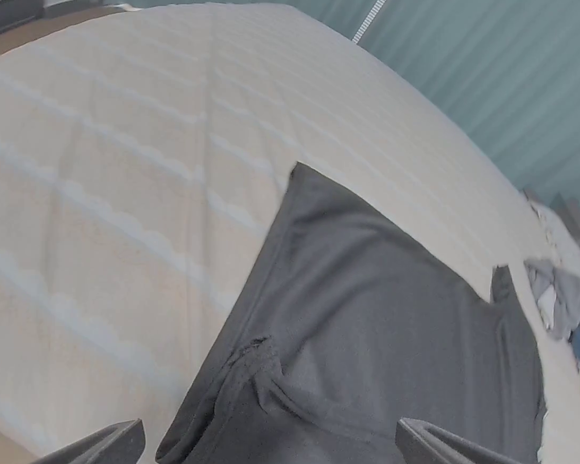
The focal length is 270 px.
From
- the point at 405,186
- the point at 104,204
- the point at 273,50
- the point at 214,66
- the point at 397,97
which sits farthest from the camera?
the point at 397,97

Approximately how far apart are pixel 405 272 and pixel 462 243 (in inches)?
8.90

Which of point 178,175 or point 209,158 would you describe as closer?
point 178,175

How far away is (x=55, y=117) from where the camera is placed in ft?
0.702

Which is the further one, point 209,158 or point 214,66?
point 214,66

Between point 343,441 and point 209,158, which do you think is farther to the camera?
point 209,158

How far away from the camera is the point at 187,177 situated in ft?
0.792

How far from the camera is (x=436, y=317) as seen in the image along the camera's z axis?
298 mm

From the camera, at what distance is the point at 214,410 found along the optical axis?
0.137 m

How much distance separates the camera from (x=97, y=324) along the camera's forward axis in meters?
0.140

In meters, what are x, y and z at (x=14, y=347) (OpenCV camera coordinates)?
(-0.166, 0.060, 0.107)

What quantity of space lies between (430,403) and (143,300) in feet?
0.906

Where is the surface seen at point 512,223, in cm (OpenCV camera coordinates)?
(72.6, -6.0, 78.0)

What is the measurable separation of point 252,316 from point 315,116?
0.348 meters

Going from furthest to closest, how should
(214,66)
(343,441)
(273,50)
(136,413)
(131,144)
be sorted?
(273,50), (214,66), (131,144), (343,441), (136,413)

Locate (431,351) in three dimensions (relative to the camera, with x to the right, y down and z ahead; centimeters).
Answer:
(15.7, 12.3, 26.3)

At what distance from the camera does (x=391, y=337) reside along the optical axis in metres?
0.244

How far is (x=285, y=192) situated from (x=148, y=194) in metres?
0.132

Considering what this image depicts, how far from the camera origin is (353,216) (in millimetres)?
309

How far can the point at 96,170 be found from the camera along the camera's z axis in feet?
0.664

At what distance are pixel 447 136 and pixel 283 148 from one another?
2.601 ft

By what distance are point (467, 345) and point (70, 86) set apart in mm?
571

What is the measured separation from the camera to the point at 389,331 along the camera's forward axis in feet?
0.807
